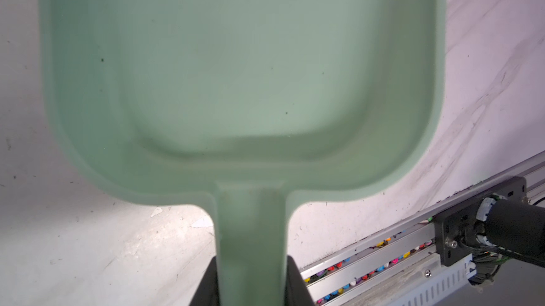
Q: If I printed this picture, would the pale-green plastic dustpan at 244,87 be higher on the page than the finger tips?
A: yes
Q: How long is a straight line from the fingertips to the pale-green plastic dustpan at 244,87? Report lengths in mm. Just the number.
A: 78
